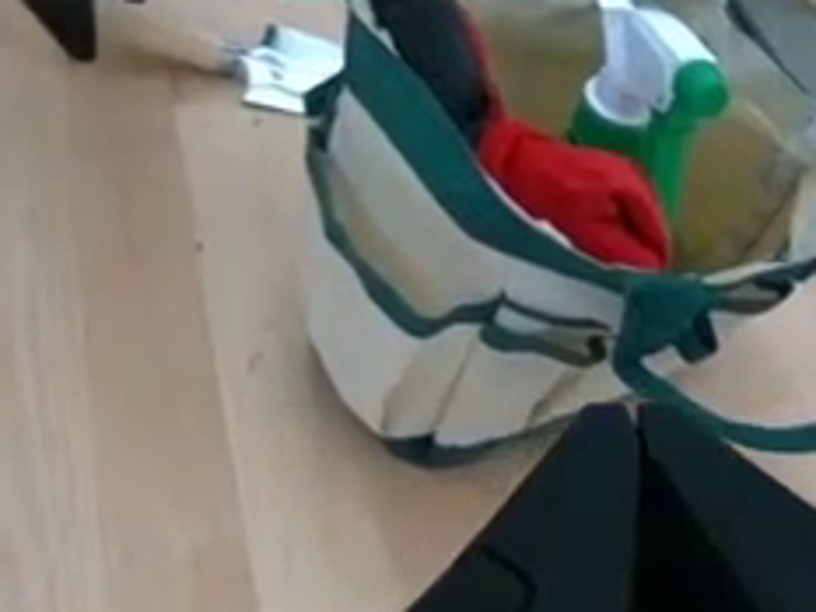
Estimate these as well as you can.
1. Can you tell me if the red glove @ [583, 190] is too wide for a gripper that opens to 1.2 centimeters?
Yes
2. Vertically in the frame, which direction is the green spray bottle @ [660, 92] from the red glove @ [583, 190]: down or up?
Up
